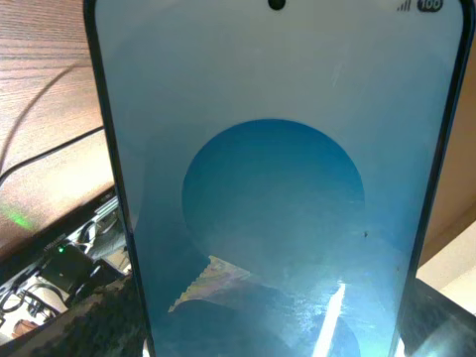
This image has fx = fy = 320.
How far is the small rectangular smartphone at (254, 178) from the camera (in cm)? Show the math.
True span ≈ 7.8 cm
Opposite edges: (115, 178), (437, 178)
Span in the image = 437 - 115 = 322 px
Distance = focal length * true span / span in the image = 320 * 7.8 / 322 = 7.8 cm
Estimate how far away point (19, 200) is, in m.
0.380
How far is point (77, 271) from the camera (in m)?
0.519
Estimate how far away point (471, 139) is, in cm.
84.9
